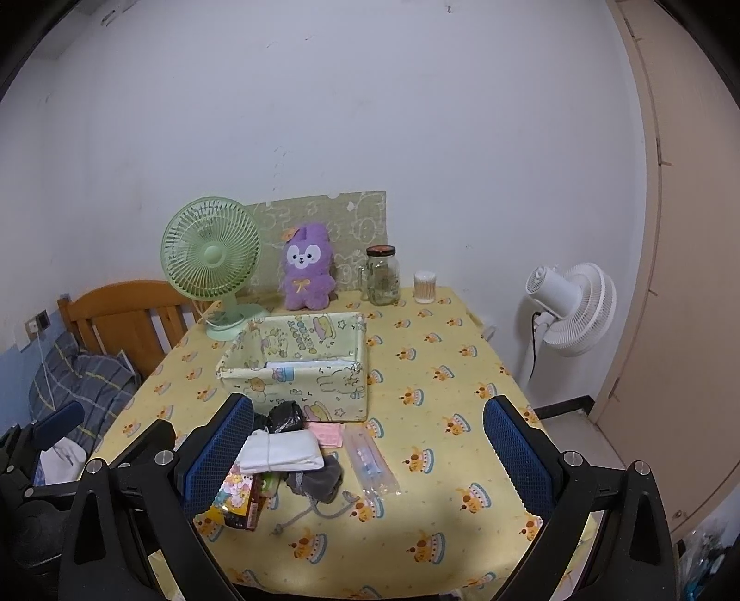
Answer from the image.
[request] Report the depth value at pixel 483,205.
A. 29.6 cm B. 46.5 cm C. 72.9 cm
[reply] C
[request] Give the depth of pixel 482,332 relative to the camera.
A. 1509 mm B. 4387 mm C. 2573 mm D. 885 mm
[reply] D
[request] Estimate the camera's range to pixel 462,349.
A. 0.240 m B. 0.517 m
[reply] B
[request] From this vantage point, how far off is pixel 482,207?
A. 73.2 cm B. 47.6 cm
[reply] A
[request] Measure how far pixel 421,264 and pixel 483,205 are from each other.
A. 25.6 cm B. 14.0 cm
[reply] A
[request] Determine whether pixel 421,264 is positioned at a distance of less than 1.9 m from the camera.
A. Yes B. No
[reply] A
